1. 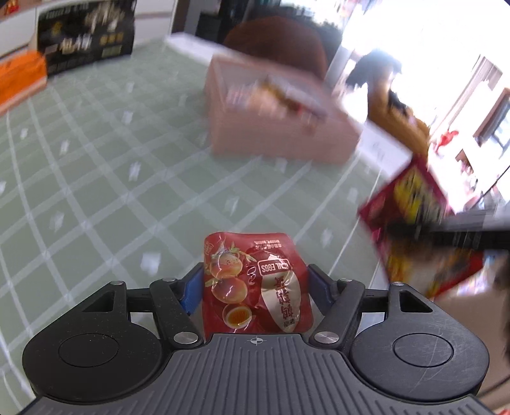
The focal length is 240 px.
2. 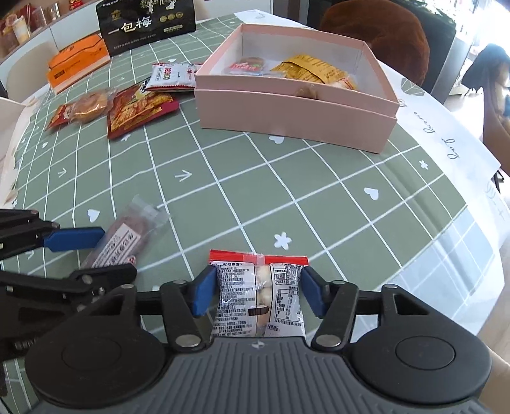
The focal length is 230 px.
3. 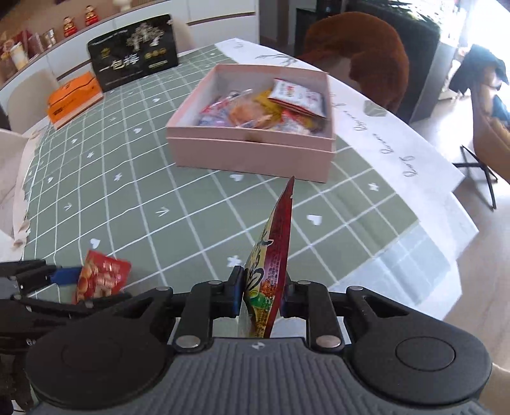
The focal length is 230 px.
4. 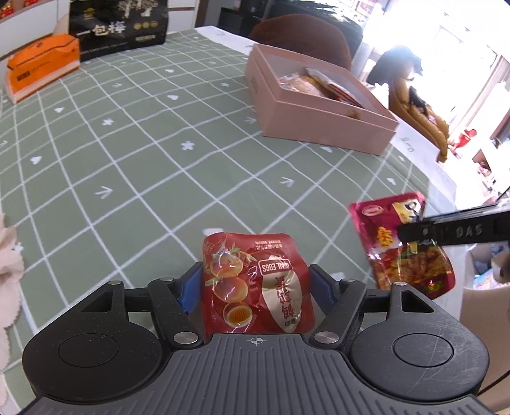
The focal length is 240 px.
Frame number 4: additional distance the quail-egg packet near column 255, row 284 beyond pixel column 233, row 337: 3 inches
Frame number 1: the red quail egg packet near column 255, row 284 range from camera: 5 inches
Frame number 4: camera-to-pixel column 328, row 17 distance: 58 inches
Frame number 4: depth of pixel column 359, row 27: 56 inches
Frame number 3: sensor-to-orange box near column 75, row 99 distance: 16 inches
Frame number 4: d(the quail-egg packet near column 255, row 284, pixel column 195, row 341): 3 inches
